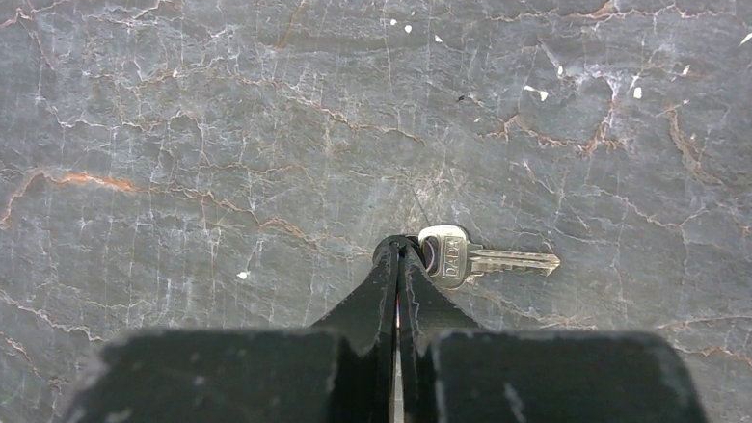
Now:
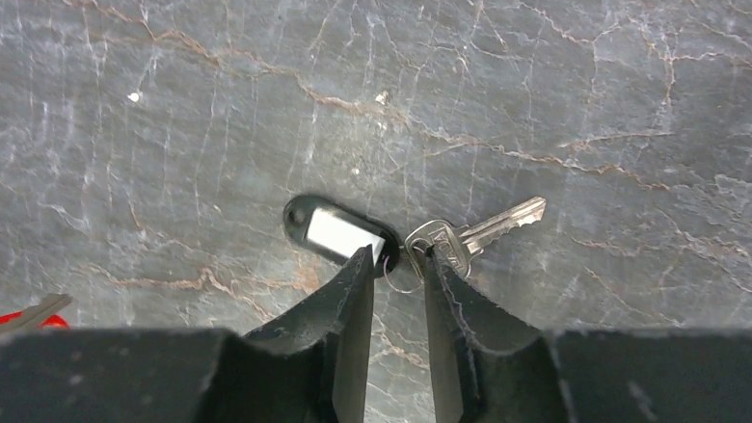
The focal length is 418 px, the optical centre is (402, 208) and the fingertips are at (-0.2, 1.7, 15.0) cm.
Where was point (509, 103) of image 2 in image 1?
[599, 285]
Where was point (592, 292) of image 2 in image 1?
out of view
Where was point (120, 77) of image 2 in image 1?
[230, 258]
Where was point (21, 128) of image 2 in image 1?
[149, 301]
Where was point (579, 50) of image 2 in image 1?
[667, 234]
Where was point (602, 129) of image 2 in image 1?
[701, 311]
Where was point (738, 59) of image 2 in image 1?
out of view
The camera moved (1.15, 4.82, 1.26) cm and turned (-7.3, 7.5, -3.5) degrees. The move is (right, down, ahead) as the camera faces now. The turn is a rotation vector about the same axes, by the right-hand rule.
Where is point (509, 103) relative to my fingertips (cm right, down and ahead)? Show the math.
Match in image 1: (599, 285)
Lens distortion: small
With the camera's turn undone = (599, 285) rotated by (7.3, -7.5, 3.5) degrees = (530, 238)
Parallax in y = 238 - 103 = 135 px
Pixels from centre = 238 - 208 = 30 px
Depth = (focal length · move down - pixels from centre · move ahead) / parallax = (418 · 4.82 - 30 · 1.26) / 135 = (2014.76 - 37.8) / 135 = 1976.96 / 135 = 14.6 cm
Right of the camera = (x - centre x) · depth / focal length = (509 - 402) · 14.6 / 418 = 3.7 cm
Down from the camera = (y - centre y) · depth / focal length = (103 - 208) · 14.6 / 418 = -3.7 cm
From the fingertips = (right, down, depth) - fingertips = (3.7, -3.7, 14.6) - (-0.2, 1.7, 15.0) = (3.9, -5.4, -0.4) cm
Would closing now pinch that exact spot? no
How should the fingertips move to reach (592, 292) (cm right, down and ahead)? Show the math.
Match in image 1: out of view, so can't triangulate
Depth by eye ≈ 14.8 cm
Right of the camera = (x - centre x) · depth / focal length = (592 - 402) · 14.8 / 418 = 6.7 cm
Down from the camera = (y - centre y) · depth / focal length = (292 - 208) · 14.8 / 418 = 3.0 cm
From the fingertips = (right, down, depth) - fingertips = (6.7, 3.0, 14.8) - (-0.2, 1.7, 15.0) = (6.9, 1.3, -0.2) cm
Would closing now pinch that exact spot? no
